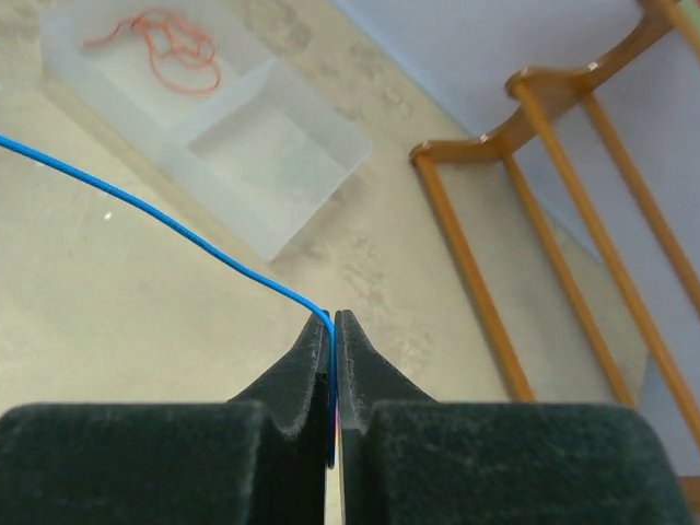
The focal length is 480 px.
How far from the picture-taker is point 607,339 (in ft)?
2.194

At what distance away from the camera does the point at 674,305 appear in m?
0.543

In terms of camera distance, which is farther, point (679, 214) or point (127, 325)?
point (679, 214)

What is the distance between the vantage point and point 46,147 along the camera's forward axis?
410 mm

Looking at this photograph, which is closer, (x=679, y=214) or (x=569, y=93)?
(x=569, y=93)

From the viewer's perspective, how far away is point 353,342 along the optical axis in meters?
0.111

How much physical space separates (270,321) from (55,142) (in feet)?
0.823

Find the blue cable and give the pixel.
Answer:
[140, 205]

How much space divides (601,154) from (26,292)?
0.624 metres

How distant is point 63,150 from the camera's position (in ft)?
1.367

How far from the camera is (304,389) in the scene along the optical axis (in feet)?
0.276

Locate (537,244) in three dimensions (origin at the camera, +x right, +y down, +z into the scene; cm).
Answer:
(26.7, -2.6, 68.3)

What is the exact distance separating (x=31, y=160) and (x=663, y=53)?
0.666m

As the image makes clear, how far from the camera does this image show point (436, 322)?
0.540m

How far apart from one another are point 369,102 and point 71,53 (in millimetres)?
359

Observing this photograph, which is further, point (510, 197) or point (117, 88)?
point (510, 197)

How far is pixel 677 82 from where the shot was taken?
561 mm

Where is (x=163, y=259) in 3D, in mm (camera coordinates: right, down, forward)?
(-167, -2, 420)
